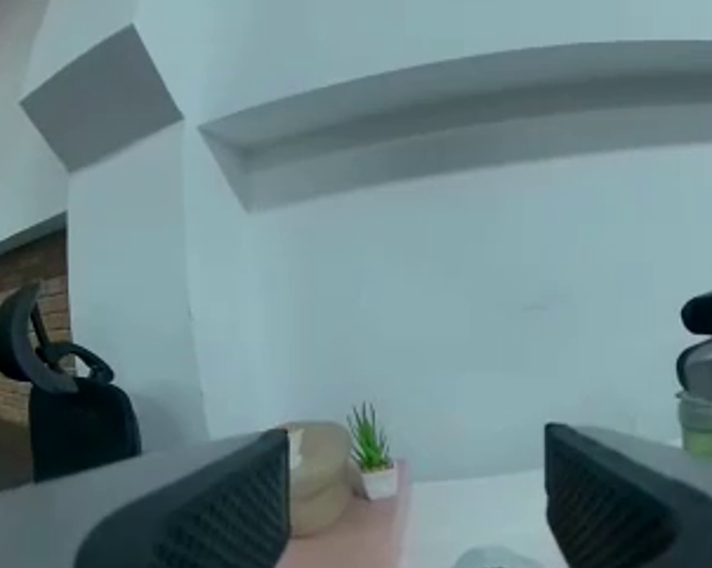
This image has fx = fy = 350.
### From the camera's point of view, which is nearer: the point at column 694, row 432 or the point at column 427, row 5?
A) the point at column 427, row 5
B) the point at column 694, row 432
B

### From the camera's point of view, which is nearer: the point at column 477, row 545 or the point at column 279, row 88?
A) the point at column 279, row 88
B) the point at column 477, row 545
B

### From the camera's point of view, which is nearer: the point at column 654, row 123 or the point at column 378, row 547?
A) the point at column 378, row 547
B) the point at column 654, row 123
A

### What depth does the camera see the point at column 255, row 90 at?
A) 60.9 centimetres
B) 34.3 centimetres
A

